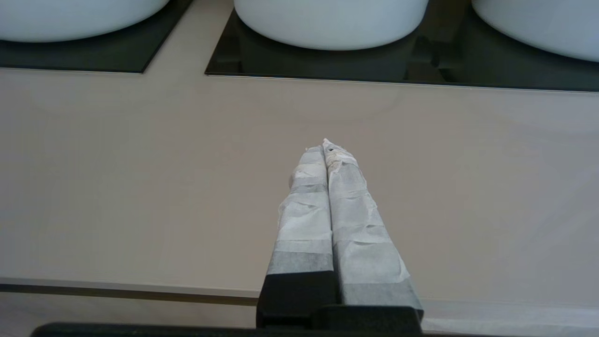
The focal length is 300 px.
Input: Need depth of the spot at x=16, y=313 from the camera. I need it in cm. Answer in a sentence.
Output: The photo places the spot at x=16, y=313 at a depth of 21.0 centimetres.
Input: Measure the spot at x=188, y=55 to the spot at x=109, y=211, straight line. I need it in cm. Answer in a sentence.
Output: Taking depth into account, the spot at x=188, y=55 and the spot at x=109, y=211 are 24.7 centimetres apart.
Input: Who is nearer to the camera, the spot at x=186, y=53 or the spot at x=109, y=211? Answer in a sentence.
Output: Checking the spot at x=186, y=53 against the spot at x=109, y=211, the one with less depth is the spot at x=109, y=211.
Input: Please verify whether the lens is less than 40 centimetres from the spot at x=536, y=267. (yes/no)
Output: yes
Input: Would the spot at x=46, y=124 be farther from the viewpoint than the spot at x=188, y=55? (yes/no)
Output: no
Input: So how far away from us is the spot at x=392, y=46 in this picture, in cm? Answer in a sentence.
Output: Looking through the camera, the spot at x=392, y=46 is about 42.4 centimetres away.
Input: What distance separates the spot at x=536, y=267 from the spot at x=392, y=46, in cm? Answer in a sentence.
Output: Between the spot at x=536, y=267 and the spot at x=392, y=46, the distance is 32.2 centimetres.
